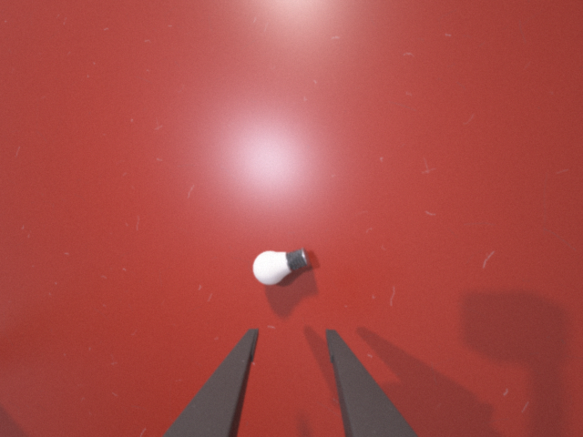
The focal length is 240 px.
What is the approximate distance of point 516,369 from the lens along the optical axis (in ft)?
0.497

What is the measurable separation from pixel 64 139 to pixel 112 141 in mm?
64

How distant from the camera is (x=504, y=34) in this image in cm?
15.4

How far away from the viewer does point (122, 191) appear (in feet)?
0.755

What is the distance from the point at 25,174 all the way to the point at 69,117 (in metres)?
0.084

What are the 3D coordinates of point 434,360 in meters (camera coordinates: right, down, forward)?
(0.096, 0.095, 0.163)

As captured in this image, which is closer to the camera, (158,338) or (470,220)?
(470,220)

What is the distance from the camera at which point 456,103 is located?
161 mm

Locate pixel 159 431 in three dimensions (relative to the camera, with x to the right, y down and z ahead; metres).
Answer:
(-0.118, 0.190, 0.218)

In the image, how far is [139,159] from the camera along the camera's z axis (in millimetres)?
225

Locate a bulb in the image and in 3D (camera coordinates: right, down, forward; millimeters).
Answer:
[279, 265], at (-9, 33, 169)

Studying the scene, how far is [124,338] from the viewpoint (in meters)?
0.229

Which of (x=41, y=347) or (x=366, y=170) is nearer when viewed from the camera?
(x=366, y=170)

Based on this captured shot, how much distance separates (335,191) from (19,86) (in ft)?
1.196

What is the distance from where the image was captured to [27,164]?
0.263m

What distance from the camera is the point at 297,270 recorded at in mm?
187

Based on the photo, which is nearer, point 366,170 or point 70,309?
point 366,170

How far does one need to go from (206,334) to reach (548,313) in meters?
0.239
